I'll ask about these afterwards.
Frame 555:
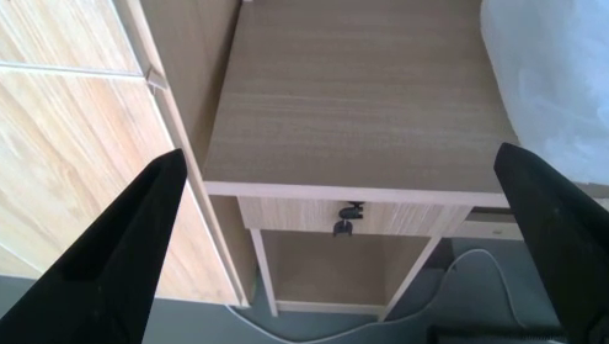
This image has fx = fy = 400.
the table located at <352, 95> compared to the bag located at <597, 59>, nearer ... bag
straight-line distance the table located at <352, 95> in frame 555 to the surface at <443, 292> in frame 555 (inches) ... 30.1
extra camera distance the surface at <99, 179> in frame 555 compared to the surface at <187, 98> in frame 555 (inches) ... 3.0
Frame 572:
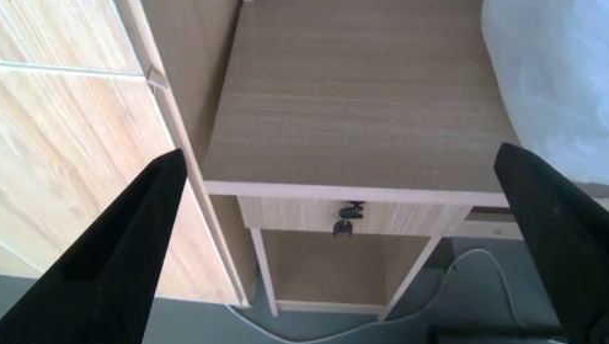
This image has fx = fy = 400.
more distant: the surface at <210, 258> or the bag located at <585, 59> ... surface at <210, 258>
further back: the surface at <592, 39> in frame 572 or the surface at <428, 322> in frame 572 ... surface at <428, 322> in frame 572
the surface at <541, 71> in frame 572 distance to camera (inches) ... 15.6
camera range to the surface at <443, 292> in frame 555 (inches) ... 42.5
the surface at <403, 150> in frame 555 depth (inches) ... 18.4
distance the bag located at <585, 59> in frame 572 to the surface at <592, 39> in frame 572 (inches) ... 0.7
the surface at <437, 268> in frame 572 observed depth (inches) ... 44.0
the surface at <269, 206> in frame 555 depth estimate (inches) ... 20.0
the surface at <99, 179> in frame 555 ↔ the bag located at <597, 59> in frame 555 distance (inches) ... 22.1
